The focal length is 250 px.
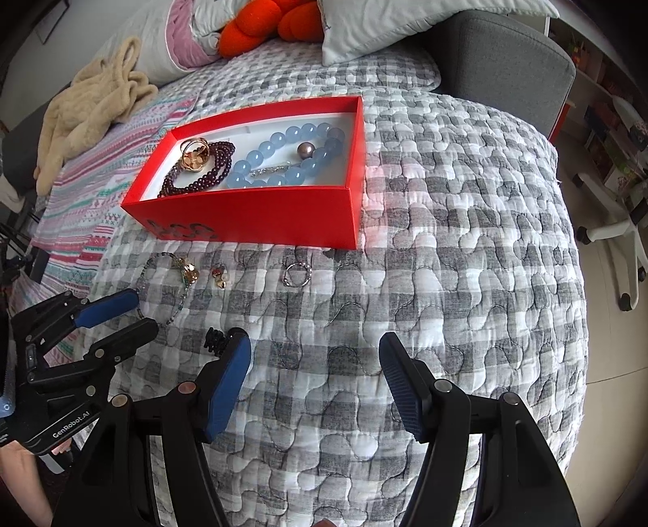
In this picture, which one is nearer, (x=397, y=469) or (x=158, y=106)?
(x=397, y=469)

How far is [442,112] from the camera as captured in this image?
0.199m

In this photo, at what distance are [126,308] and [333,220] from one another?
6.74 inches

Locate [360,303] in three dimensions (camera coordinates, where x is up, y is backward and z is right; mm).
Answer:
(-17, -143, 25)

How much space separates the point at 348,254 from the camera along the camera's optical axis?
15.6 centimetres

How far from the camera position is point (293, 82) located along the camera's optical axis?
1.003 feet

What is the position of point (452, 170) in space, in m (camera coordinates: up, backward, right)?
(0.085, -0.169, 0.111)

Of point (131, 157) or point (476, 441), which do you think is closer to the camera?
point (476, 441)

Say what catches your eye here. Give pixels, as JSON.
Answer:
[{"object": "small silver ring", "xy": [298, 274]}]

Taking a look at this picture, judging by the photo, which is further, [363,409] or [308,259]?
[308,259]

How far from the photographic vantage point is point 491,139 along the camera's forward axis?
0.173 meters

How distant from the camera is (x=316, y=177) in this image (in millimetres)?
135

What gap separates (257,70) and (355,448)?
1.882ft

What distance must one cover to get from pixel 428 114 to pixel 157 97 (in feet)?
2.657

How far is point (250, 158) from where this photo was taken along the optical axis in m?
0.150

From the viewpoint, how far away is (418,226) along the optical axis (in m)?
0.155

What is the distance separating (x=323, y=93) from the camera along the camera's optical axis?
0.249 metres

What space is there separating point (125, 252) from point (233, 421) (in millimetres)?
204
